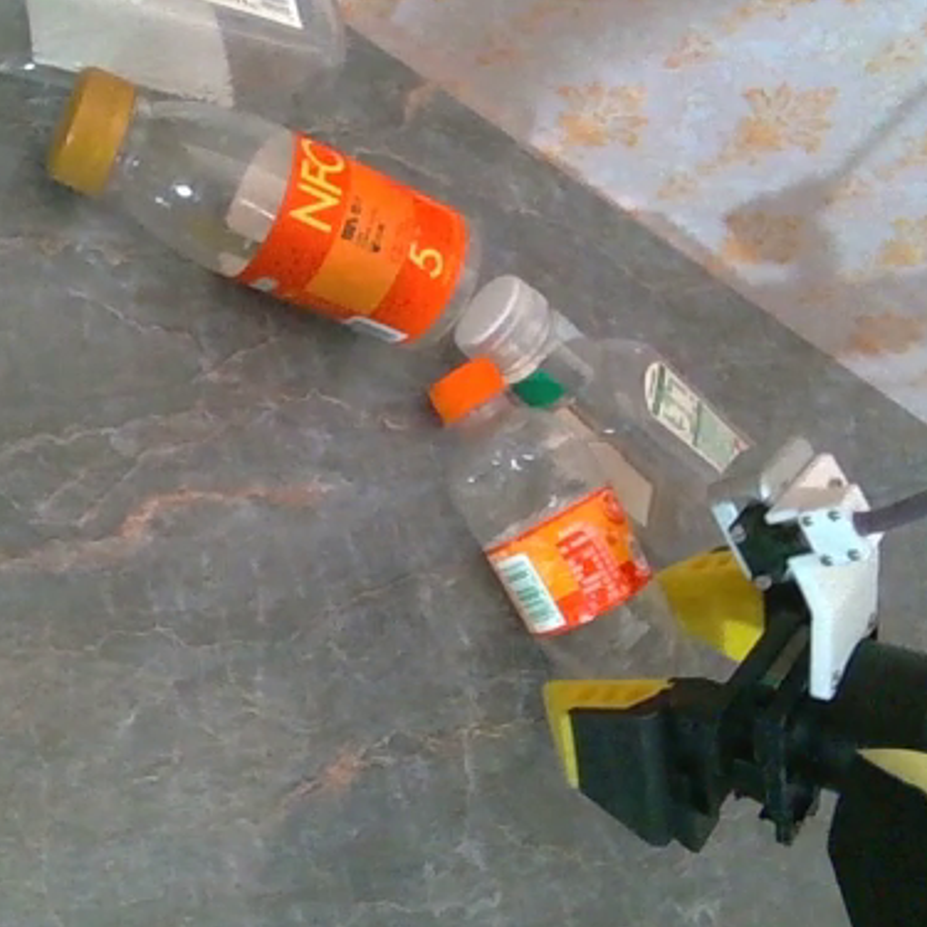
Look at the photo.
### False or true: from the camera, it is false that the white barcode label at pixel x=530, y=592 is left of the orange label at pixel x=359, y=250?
true

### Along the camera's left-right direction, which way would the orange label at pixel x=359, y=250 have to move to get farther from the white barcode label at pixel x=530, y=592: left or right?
left

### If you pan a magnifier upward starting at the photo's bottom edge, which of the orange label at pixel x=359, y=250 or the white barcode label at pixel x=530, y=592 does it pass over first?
the white barcode label

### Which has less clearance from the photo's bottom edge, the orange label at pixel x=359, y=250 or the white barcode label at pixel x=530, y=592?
the white barcode label

